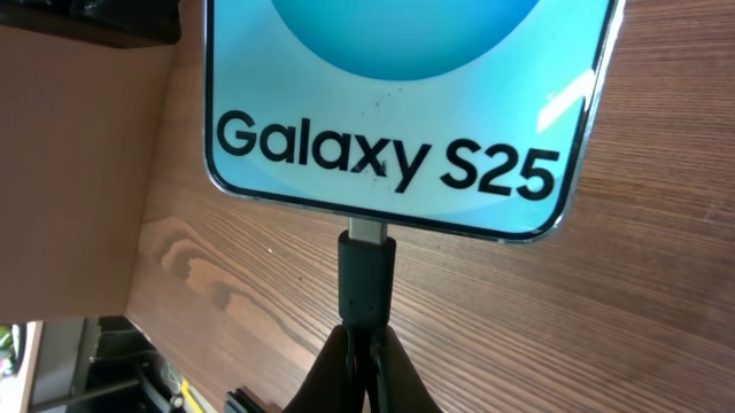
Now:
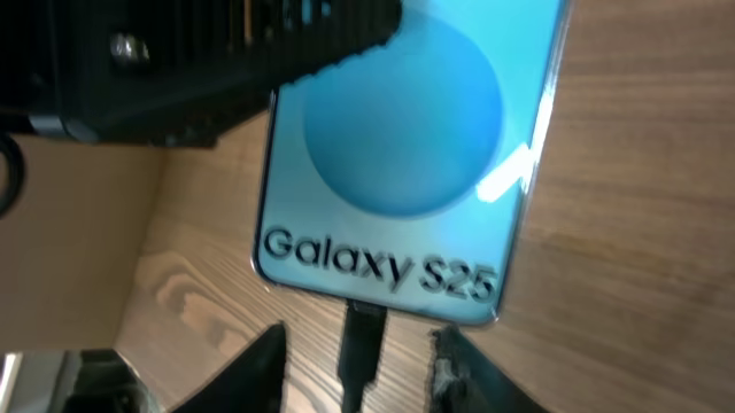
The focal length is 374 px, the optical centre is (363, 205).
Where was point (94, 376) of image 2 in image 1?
[113, 344]
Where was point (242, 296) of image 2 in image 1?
[246, 258]
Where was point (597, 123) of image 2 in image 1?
[625, 50]
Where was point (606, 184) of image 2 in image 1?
[634, 118]
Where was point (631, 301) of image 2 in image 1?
[659, 244]
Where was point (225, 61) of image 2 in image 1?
moved
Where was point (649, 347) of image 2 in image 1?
[678, 292]
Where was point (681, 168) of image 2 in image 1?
[724, 93]
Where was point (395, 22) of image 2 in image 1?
moved
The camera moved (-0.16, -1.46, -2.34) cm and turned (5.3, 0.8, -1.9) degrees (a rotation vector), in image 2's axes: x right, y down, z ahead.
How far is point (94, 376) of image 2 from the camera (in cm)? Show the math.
Same point in image 1: (113, 344)
Lens distortion: small
Without the rotation = (113, 344) rotated by (-5.3, -0.8, 1.9) degrees = (90, 377)
Parallax in x = 90 - 94 = -4 px, too small to triangulate
Estimated depth ≈ 215.1 cm
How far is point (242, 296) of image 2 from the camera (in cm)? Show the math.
Same point in image 1: (246, 258)
Lens distortion: small
Without the rotation = (246, 258) rotated by (-5.3, -0.8, 1.9) degrees = (236, 290)
Parallax in x = 236 - 242 = -6 px, too small to triangulate
Estimated depth ≈ 53.8 cm
